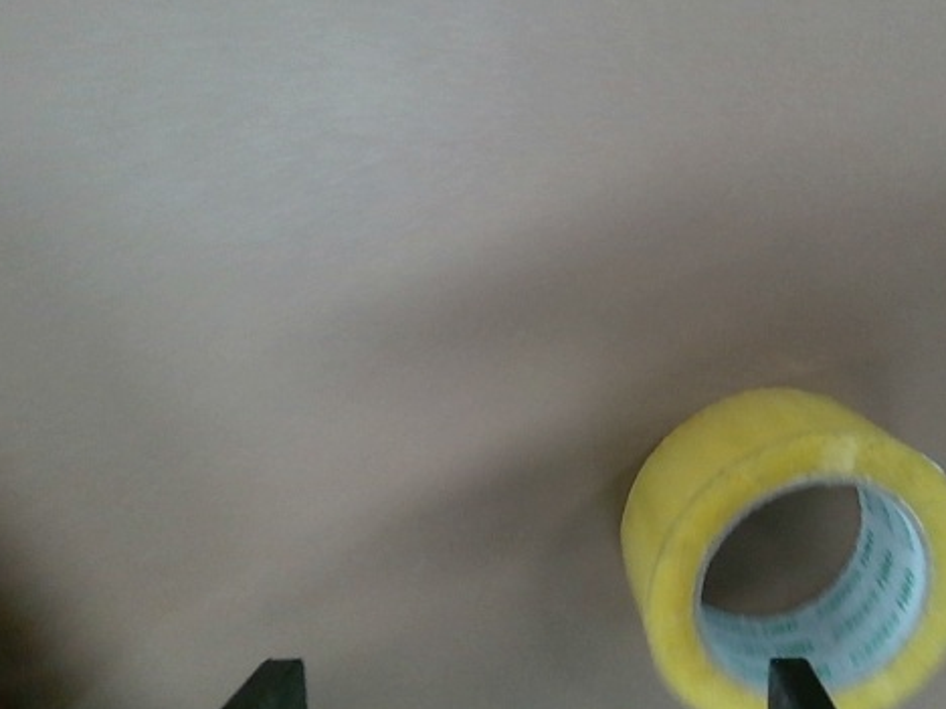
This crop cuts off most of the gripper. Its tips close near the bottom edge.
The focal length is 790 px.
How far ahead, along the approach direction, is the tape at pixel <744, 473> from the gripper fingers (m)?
0.071 m

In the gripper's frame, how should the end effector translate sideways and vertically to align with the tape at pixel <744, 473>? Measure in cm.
right by 5.7 cm, up by 2.8 cm

